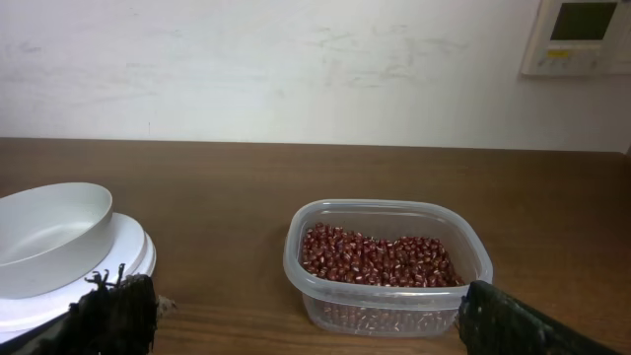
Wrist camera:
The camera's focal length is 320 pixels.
**Question:** How far is the white bowl seen at (55, 216) from the end effector fingertips? Roughly is fine.
**Answer:** 35 cm

